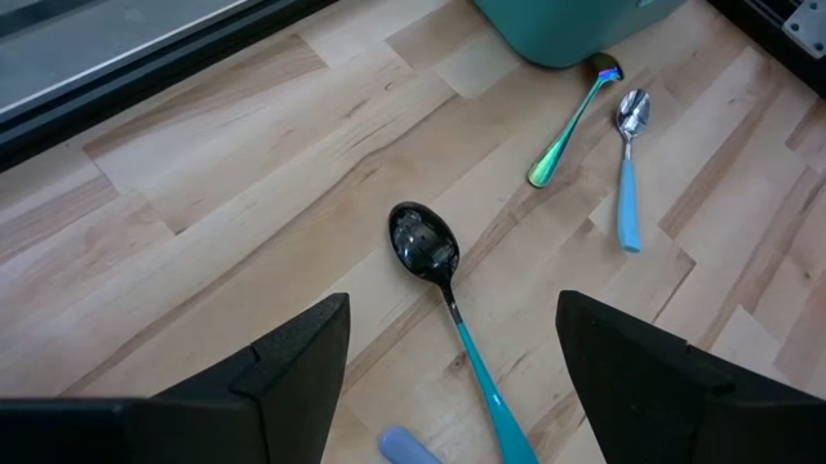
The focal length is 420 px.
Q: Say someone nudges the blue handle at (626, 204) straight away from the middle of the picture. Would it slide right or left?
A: Right.
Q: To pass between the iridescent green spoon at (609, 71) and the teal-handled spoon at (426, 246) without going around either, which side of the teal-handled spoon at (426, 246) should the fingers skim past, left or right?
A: Right.
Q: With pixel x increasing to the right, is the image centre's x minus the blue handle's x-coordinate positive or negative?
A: Negative.
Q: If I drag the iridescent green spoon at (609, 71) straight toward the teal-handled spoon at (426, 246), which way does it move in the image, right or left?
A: Left.
